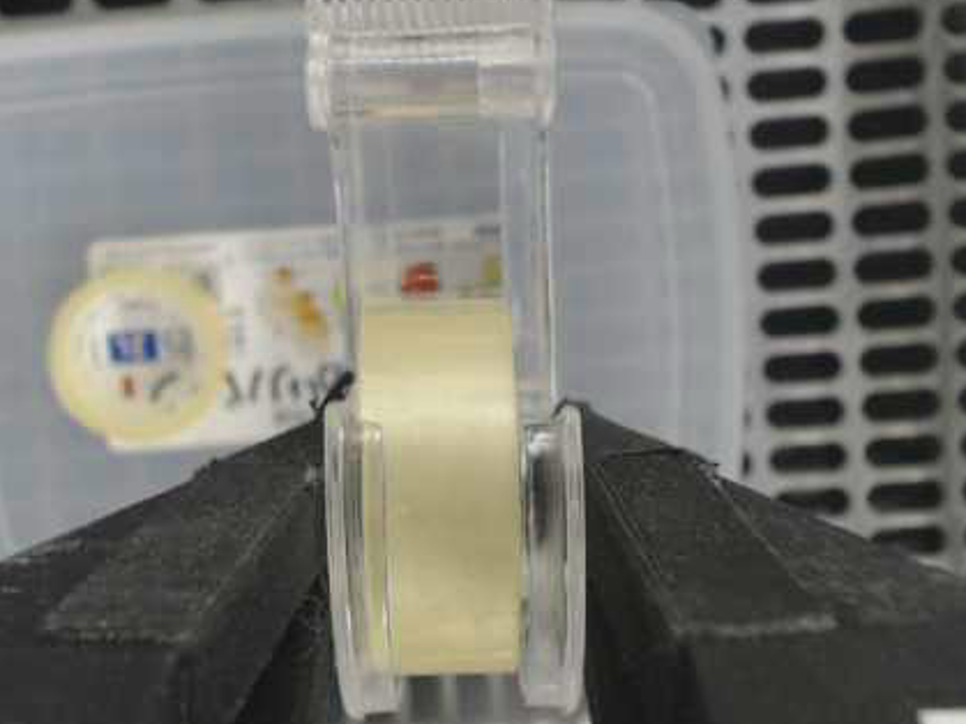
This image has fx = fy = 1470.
> I need the width of the round yellow sticker. (in meters) Just the number.
0.042
> At what distance from the camera does the round yellow sticker appear (meters)? Just the number.
0.369
> Checking: how far is the printed label from my camera right now (meters)? Just the number.
0.369
> depth from camera for the translucent lidded plastic container
(in meters) Just the number.
0.364
